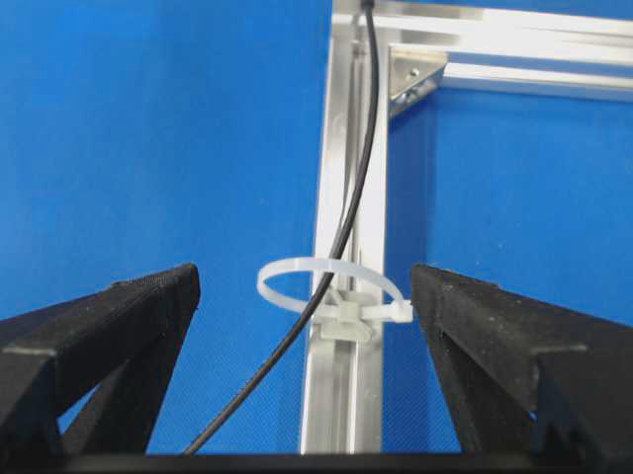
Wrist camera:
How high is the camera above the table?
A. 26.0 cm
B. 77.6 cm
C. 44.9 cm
A
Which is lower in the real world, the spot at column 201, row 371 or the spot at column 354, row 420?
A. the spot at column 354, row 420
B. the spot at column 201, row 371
B
